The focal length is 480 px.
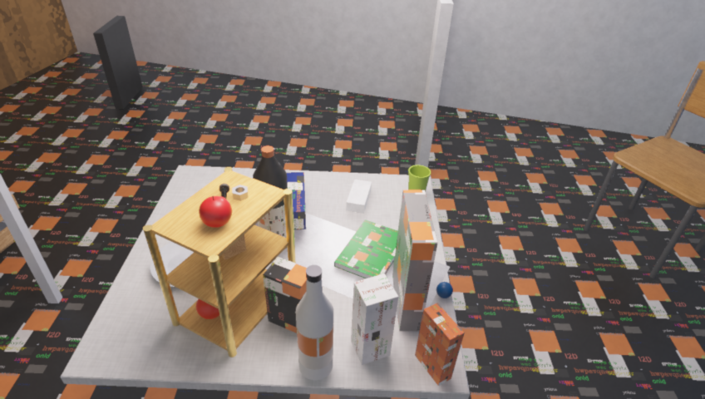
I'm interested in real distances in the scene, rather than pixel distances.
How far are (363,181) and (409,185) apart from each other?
15.6 cm

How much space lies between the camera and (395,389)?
1.028 m

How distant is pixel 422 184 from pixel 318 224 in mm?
343

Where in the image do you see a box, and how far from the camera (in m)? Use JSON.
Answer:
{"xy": [438, 343], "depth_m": 0.982}

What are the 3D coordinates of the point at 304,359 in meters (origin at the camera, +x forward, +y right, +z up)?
(1.002, -0.100, -0.335)

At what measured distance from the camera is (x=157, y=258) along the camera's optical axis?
1.001m

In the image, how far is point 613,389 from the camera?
1800 millimetres

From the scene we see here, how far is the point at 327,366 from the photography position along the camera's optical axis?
40.41 inches

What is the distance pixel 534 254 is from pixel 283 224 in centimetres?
153.8

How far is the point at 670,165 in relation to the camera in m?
2.196

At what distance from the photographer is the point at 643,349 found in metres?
1.946

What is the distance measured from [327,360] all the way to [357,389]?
0.092 meters

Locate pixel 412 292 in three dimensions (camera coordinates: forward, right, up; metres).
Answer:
(1.061, 0.134, -0.205)

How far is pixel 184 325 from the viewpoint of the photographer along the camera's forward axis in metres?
1.130

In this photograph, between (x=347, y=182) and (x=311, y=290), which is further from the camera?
(x=347, y=182)

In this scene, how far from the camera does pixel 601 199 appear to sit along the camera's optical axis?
2.390 metres

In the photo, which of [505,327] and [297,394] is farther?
[505,327]

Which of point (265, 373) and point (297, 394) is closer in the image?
point (265, 373)

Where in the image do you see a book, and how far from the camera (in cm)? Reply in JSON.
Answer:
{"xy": [368, 251], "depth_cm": 133.4}

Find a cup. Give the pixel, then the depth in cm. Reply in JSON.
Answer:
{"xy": [418, 178], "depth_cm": 146.3}

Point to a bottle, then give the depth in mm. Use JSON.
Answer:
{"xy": [315, 328], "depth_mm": 930}
